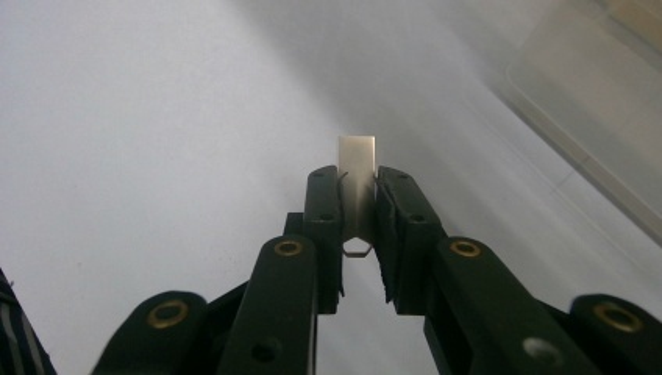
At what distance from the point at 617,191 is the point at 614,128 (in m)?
0.03

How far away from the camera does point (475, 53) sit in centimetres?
16.8

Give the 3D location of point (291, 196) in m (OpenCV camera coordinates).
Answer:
(-0.017, 0.003, 0.153)

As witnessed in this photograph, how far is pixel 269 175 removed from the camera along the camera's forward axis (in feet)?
0.51

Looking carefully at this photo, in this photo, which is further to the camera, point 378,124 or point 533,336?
point 378,124

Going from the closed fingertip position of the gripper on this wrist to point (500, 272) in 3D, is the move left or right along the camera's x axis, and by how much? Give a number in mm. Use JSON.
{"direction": "right", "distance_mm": 24}

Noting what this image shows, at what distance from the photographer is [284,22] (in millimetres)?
178

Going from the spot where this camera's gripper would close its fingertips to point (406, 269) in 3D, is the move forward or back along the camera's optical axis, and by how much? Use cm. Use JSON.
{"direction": "back", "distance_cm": 3.4}

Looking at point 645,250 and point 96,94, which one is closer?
point 645,250

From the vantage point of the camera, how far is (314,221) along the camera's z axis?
0.255ft

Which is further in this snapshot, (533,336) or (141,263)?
(141,263)

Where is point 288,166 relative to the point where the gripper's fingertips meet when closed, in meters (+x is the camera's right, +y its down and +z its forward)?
(-0.028, -0.018, 0.045)

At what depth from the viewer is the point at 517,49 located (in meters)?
0.17

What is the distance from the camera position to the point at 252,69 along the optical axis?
17.2 cm

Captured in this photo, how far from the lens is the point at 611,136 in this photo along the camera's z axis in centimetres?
15.4

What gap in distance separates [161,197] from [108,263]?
0.118ft

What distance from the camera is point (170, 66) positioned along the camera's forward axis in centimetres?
17.4

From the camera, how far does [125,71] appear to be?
175mm

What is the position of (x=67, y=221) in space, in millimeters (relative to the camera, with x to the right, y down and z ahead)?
(-120, 15, 155)

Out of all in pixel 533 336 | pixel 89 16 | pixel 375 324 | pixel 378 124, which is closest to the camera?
pixel 533 336

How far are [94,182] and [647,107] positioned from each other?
0.856 ft

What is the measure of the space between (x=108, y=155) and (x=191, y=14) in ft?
0.28

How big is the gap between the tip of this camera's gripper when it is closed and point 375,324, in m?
0.06

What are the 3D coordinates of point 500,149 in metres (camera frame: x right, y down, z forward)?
(0.078, -0.018, 0.155)

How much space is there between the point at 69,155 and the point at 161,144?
0.05 metres

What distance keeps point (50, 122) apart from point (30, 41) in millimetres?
53

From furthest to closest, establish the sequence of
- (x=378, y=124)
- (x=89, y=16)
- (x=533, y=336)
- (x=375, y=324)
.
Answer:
(x=89, y=16)
(x=378, y=124)
(x=375, y=324)
(x=533, y=336)
